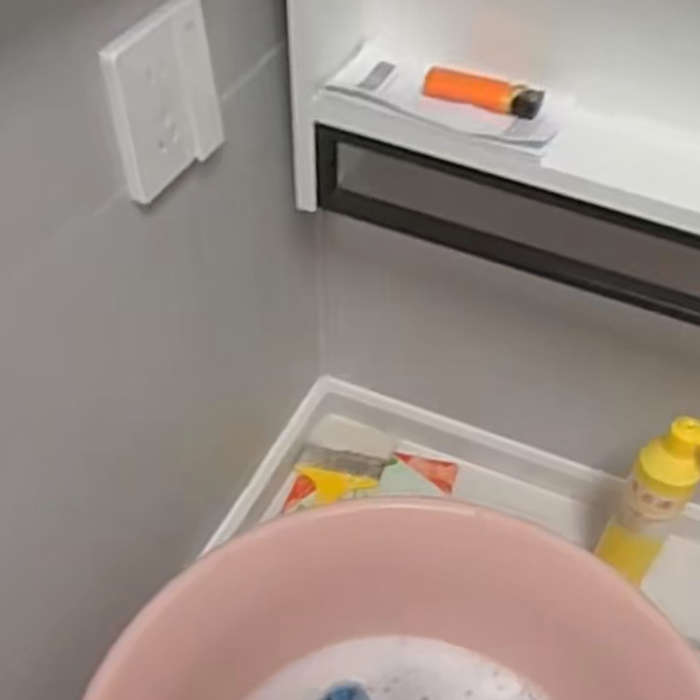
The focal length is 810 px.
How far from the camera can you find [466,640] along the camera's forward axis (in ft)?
2.025

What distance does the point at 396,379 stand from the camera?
2.953 ft

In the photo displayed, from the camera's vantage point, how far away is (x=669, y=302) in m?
0.599

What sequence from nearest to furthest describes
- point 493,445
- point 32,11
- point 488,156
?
point 32,11
point 488,156
point 493,445

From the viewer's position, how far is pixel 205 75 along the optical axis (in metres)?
0.545

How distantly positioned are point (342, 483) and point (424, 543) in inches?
9.24

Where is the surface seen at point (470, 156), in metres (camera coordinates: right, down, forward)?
(0.083, -0.123, 0.585)

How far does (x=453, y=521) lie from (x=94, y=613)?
270mm

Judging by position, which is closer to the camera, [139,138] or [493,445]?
[139,138]

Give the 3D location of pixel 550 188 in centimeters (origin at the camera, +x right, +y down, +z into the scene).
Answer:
(13.5, -10.1, 56.9)

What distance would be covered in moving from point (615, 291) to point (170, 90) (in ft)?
1.074

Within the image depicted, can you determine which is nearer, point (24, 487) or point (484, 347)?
point (24, 487)

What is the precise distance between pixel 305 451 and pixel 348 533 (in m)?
0.287

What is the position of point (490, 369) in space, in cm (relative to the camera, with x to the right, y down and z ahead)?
(15.2, 2.7, 88.2)

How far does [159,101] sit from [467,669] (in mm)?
472

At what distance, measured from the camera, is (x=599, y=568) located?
0.587 m

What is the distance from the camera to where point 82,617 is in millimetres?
547

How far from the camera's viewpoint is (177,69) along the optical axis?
20.58 inches

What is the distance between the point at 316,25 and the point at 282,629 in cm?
41.3

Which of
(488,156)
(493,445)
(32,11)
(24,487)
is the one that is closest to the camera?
(32,11)

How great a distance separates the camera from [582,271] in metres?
0.620

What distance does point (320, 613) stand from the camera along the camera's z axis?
0.602m
